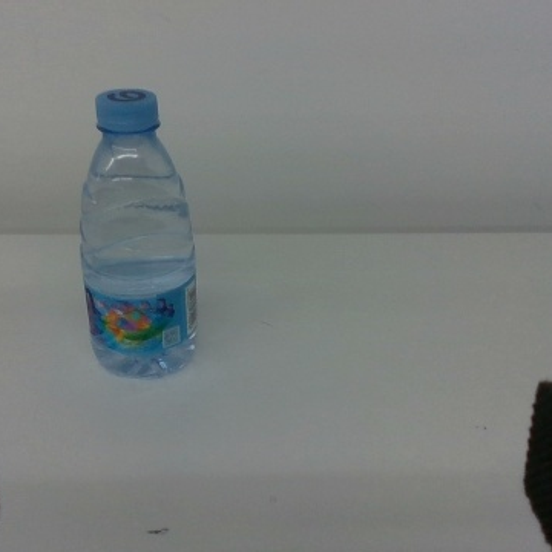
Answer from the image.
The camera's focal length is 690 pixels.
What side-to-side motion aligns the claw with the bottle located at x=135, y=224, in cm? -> Left: 5.8 cm
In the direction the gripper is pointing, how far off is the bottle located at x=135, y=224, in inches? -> Approx. 9.8 in
